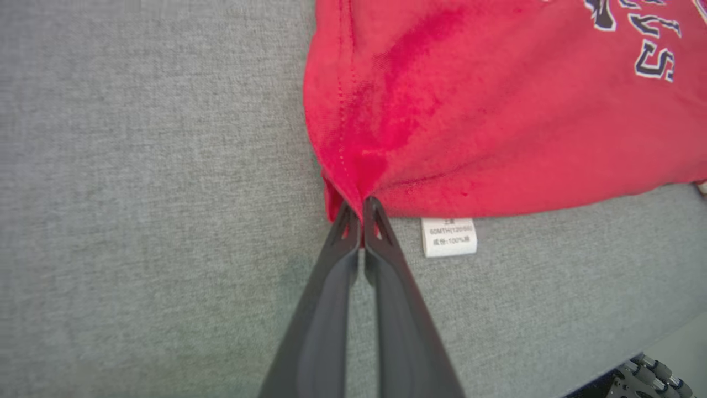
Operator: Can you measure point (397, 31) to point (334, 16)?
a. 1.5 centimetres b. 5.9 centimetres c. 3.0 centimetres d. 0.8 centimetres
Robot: c. 3.0 centimetres
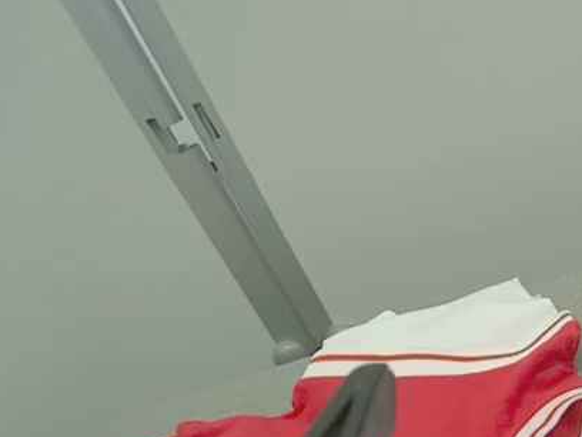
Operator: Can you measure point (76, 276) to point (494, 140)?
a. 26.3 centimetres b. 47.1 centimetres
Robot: b. 47.1 centimetres
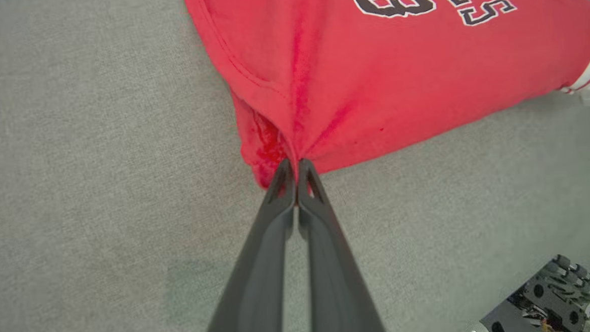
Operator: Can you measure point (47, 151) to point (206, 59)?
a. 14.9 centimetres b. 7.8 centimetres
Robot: a. 14.9 centimetres
